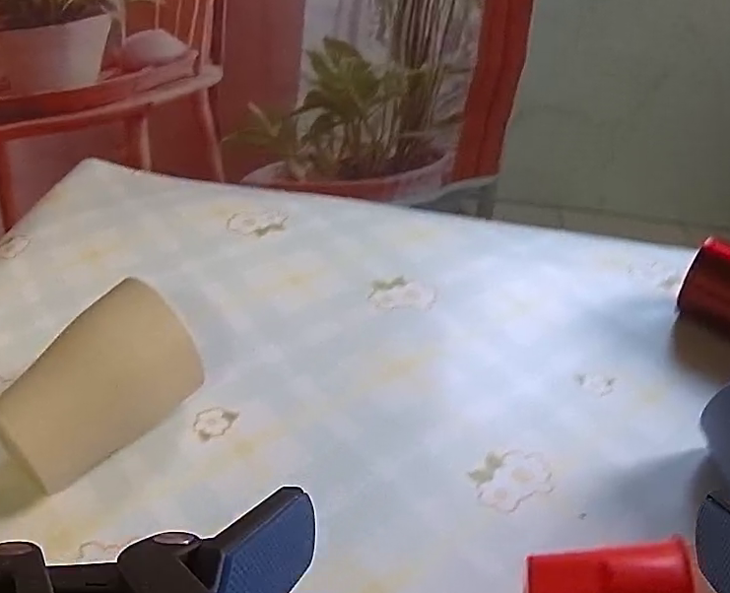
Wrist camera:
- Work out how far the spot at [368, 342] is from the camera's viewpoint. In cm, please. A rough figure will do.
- About 44 cm.
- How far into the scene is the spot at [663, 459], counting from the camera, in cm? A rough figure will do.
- The spot at [663, 459] sits about 37 cm away.
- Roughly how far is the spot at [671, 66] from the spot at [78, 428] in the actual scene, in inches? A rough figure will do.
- Straight line: 53 in.
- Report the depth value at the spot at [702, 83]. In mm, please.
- 1337 mm or so.
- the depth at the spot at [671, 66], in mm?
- Roughly 1328 mm from the viewpoint.
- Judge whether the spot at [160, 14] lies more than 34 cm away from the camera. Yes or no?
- Yes.
